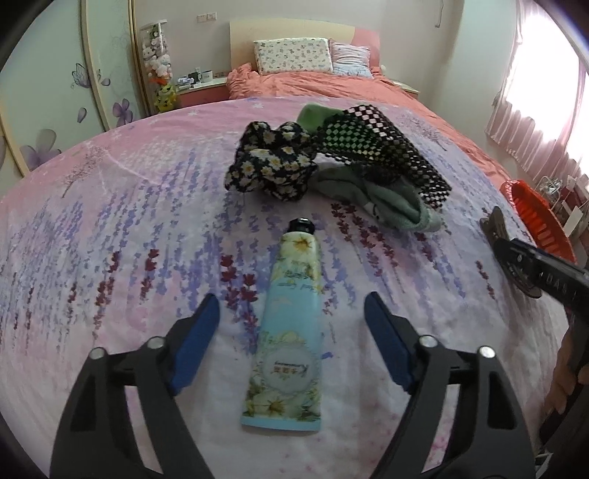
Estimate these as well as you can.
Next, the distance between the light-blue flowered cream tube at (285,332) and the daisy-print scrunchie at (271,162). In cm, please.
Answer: 9.4 centimeters.
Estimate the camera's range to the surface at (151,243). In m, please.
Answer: 0.140 meters.
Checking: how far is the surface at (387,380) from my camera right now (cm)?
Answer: 9.4 centimeters.
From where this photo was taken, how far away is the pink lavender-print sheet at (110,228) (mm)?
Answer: 146 millimeters.
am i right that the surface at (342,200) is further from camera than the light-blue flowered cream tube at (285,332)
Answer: Yes.
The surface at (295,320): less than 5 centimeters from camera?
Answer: No.
